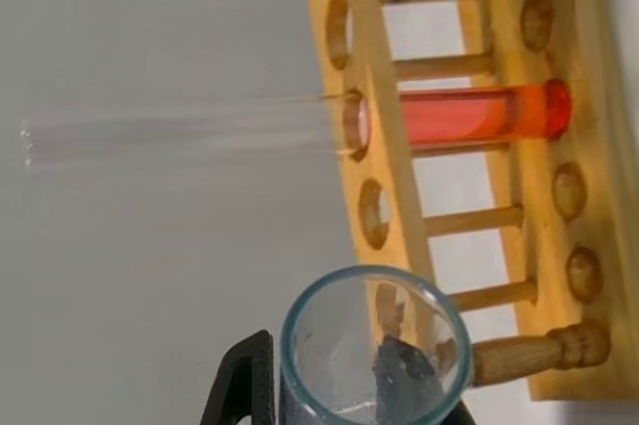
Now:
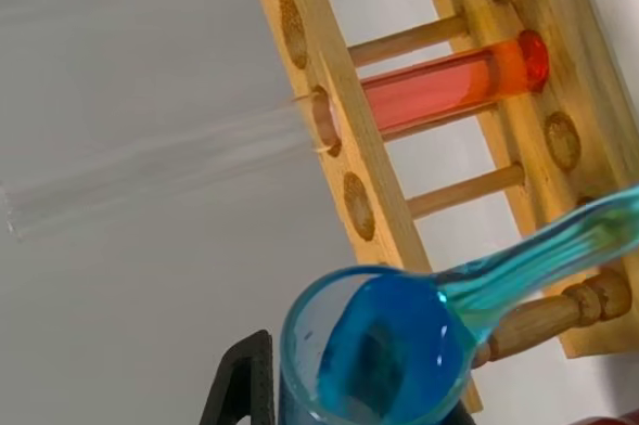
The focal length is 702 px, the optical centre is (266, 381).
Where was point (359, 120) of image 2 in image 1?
[392, 129]
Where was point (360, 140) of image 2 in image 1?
[390, 148]
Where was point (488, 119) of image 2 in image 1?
[497, 158]
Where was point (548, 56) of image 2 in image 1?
[571, 108]
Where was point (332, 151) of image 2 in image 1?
[355, 155]
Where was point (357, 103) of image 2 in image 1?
[393, 112]
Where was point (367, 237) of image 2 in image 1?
[375, 246]
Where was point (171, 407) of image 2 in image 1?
[124, 388]
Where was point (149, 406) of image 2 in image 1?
[101, 383]
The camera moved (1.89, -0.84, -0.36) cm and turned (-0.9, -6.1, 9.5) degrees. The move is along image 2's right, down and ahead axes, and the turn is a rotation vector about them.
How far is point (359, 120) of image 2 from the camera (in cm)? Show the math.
In image 1: (392, 129)
Lens distortion: small
Without the rotation = (392, 129) rotated by (0.9, 6.1, -9.5) degrees = (426, 87)
Disparity in x = 426 - 359 = 67 px
Pixels from centre = 426 - 266 = 160 px
Depth = (focal length * move right - pixels from centre * move ahead) / disparity = (702 * 1.89 - 160 * (-0.36)) / 67 = (1326.78 - (-57.6)) / 67 = 1384.38 / 67 = 20.7 cm
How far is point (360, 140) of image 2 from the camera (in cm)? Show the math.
In image 1: (390, 148)
Lens distortion: small
Without the rotation = (390, 148) rotated by (0.9, 6.1, -9.5) degrees = (427, 106)
Disparity in x = 427 - 360 = 67 px
Pixels from centre = 427 - 266 = 161 px
Depth = (focal length * move right - pixels from centre * move ahead) / disparity = (702 * 1.89 - 161 * (-0.36)) / 67 = (1326.78 - (-57.96)) / 67 = 1384.74 / 67 = 20.7 cm
